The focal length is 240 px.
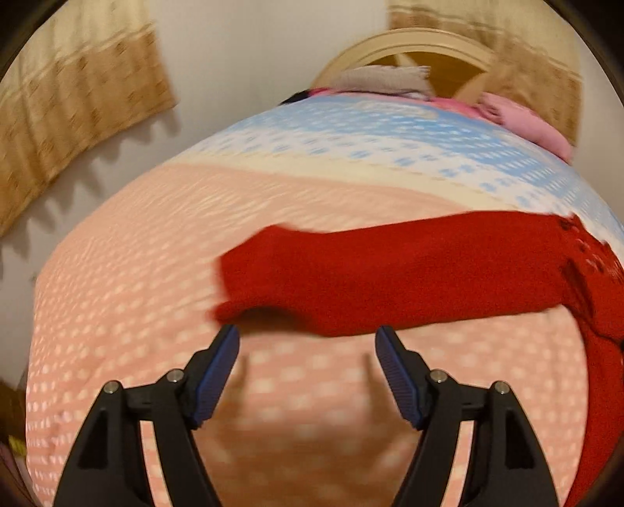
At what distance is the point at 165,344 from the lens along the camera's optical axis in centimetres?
14.6

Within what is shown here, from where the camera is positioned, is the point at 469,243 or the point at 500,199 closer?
the point at 469,243

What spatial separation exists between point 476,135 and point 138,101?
1522mm

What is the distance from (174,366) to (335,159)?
13.47 inches

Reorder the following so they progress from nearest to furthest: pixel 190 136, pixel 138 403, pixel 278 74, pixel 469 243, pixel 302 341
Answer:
pixel 138 403 → pixel 302 341 → pixel 469 243 → pixel 190 136 → pixel 278 74

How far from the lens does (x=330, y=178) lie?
300mm

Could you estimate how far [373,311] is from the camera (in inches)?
5.98

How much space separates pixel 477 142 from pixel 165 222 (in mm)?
742

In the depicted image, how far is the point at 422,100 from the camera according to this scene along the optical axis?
0.970m

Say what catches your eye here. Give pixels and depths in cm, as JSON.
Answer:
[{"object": "bedspread", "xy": [116, 312], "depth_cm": 16.5}]

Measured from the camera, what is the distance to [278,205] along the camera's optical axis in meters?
0.259

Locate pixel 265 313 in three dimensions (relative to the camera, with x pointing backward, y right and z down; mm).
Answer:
(-162, -28, 32)

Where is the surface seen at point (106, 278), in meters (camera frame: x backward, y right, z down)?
(-0.196, -0.221, 0.012)

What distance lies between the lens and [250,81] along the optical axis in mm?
1471

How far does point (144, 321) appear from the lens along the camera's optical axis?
15.9 cm

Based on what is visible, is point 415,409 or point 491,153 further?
point 491,153

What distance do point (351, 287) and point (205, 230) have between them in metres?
0.165

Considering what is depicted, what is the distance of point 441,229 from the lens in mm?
205
